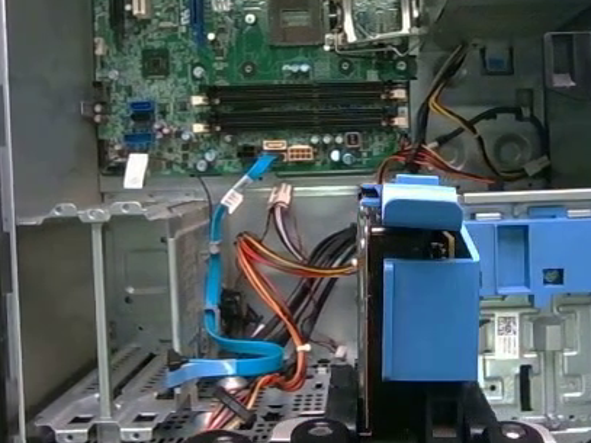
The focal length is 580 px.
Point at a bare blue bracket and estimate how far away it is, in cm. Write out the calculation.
Position in the image: (537, 254)
Endpoints: (540, 217), (546, 305)
Apparent span = √((546 − 540)² + (305 − 217)²) = 88 px
Physical span ≈ 4.6 cm
Distance from the camera = focal length × physical span / apparent span = 580 × 4.6 / 88 = 30.3 cm
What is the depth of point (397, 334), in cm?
11.9
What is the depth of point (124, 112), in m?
0.442
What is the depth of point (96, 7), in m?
0.440
